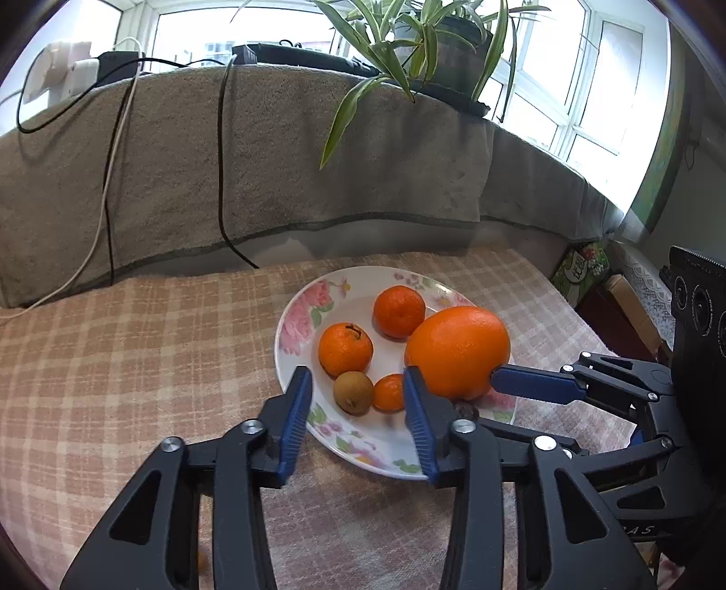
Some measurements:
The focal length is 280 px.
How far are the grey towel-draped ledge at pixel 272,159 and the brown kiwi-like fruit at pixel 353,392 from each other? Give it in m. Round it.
Around 0.21 m.
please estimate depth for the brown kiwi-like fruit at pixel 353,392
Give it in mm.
Around 158 mm.
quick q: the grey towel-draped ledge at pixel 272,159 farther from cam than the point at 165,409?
Yes.
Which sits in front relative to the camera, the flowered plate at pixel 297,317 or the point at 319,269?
The flowered plate at pixel 297,317.
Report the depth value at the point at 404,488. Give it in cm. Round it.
Around 14 cm.
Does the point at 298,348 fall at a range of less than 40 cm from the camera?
Yes.
